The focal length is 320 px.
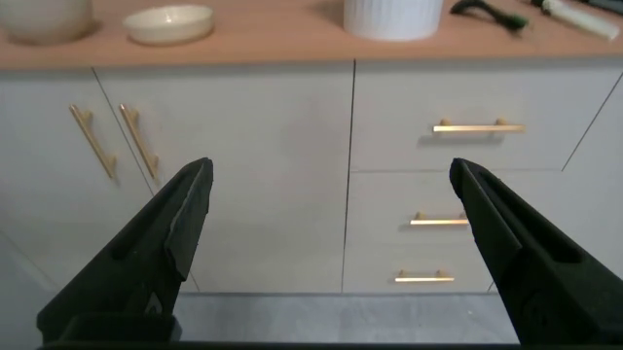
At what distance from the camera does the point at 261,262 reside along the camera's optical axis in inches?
29.02

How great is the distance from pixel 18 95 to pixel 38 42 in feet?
0.293

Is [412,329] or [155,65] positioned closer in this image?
[155,65]

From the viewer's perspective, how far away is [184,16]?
0.508 meters

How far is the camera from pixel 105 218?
0.658 meters

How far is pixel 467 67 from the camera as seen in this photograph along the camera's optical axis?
0.435 m

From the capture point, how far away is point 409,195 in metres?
0.592

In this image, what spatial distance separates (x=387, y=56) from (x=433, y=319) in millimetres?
734

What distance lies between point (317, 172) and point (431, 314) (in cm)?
57.8

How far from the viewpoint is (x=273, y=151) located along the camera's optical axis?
1.744ft

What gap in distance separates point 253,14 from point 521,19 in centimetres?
41.2

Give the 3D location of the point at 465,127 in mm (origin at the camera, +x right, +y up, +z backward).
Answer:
(236, 70, -483)

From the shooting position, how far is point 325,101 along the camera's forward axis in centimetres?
46.9

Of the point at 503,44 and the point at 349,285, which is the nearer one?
the point at 503,44

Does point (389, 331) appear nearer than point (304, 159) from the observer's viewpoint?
No

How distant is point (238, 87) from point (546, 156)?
52.1cm

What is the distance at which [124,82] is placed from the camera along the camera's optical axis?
0.454 meters

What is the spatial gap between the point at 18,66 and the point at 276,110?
355mm

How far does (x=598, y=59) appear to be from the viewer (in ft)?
1.414

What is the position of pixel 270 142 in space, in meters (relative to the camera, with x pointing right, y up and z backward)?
(-0.066, 0.051, -0.520)

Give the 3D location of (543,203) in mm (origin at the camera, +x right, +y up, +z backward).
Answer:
(453, -59, -614)
